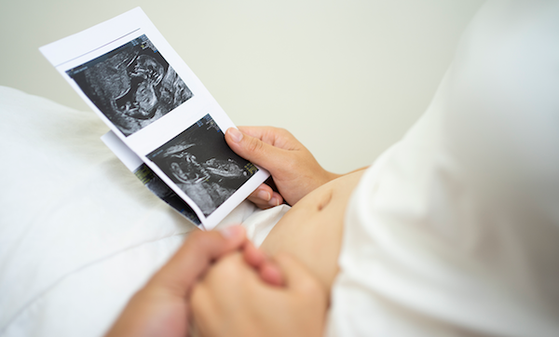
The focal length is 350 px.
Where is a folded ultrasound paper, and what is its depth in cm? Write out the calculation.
Pixel: (157, 115)
Edge pixels: (87, 30), (232, 208)
Size in the image = √((232 − 87)² + (208 − 30)²) = 230 px
True size ≈ 19.1 cm
Distance from the camera = focal length × true size / size in the image = 350 × 19.1 / 230 = 29.1 cm
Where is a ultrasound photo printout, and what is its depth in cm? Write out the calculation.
Pixel: (131, 85)
Edge pixels: (66, 73), (192, 95)
Size in the image = √((192 − 66)² + (95 − 73)²) = 128 px
True size ≈ 10.4 cm
Distance from the camera = focal length × true size / size in the image = 350 × 10.4 / 128 = 28.4 cm
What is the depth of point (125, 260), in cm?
24.3
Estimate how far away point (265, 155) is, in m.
0.335
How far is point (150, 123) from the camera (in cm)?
28.4
